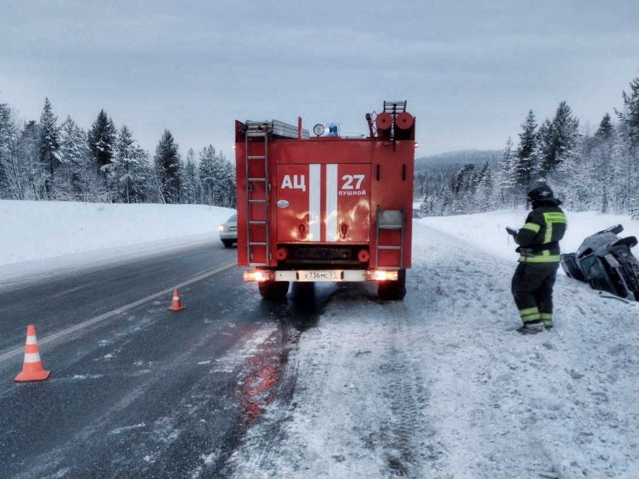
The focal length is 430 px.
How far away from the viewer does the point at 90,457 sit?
9.88ft

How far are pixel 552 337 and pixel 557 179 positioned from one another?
64.3m

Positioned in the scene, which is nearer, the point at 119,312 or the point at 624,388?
the point at 624,388

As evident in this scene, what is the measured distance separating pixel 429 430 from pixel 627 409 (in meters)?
1.67

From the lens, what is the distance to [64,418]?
359cm

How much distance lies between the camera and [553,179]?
2403 inches

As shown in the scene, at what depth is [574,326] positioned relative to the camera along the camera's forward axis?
583 cm

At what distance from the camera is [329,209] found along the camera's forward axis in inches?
269

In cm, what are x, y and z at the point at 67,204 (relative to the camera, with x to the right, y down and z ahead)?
(-1531, -216, 2562)

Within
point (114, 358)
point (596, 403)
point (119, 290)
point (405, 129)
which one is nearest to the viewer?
point (596, 403)

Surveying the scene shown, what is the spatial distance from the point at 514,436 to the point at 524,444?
0.11 m

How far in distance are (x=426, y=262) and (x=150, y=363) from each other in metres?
8.75

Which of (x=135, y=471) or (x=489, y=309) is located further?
(x=489, y=309)

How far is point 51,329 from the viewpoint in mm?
6171

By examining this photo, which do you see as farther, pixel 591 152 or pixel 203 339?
pixel 591 152

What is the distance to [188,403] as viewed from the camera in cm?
387

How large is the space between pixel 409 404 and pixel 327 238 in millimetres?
3426

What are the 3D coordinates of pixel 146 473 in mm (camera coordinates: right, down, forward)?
(-1155, 1562, 2834)

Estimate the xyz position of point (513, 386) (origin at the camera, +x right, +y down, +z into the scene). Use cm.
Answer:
(178, 135, 403)

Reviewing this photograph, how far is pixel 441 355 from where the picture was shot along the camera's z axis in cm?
504

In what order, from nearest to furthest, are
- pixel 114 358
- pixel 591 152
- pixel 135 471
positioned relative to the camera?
pixel 135 471
pixel 114 358
pixel 591 152

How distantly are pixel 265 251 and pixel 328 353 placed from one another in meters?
2.35

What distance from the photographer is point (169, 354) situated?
5.19 metres
